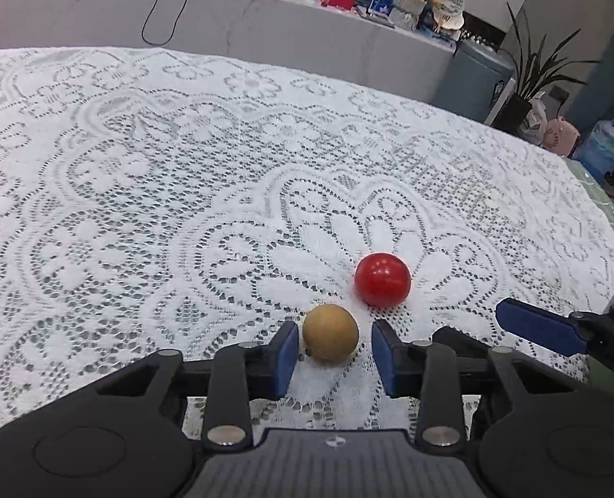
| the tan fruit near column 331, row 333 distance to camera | 16.1 cm |
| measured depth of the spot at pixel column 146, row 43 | 116.0 cm |
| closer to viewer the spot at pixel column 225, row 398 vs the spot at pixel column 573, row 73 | the spot at pixel column 225, row 398 |
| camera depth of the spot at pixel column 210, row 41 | 120.7 cm |
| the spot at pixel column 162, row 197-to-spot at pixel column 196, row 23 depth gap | 92.4 cm |
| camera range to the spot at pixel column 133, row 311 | 16.1 cm |
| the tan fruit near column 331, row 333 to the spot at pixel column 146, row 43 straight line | 144.6 cm |
